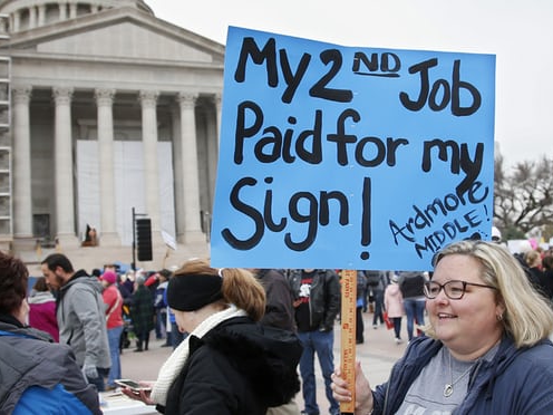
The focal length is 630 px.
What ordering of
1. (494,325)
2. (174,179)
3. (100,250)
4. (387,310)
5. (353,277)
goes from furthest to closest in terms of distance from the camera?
(174,179), (100,250), (387,310), (353,277), (494,325)

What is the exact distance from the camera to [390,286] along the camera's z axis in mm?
13340

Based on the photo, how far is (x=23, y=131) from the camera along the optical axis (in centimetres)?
4070

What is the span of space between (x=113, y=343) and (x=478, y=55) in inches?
303

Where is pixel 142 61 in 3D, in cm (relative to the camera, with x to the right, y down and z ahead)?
(-907, -982, 4241)

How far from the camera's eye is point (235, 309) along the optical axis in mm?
3010

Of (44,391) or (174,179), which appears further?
(174,179)

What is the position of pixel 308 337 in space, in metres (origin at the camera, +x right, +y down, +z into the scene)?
(0.39, 1.59, 7.74)

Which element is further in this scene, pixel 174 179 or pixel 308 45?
pixel 174 179

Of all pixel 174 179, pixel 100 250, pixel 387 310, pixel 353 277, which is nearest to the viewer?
pixel 353 277

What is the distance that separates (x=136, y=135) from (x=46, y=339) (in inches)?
1803

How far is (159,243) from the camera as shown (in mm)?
40996

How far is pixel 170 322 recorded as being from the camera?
13.6 metres

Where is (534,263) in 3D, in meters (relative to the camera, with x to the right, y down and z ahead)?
(4.25, 0.93, 10.60)

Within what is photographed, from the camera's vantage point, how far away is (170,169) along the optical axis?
45837mm

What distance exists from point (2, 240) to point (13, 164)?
5.49 meters

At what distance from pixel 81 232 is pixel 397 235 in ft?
138

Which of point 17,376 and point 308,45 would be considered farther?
point 308,45

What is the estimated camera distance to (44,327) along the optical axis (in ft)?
22.8

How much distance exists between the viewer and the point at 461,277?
7.47ft

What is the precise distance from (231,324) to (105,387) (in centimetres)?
499

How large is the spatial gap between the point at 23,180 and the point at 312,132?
4156 centimetres

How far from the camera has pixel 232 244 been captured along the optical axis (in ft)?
9.17
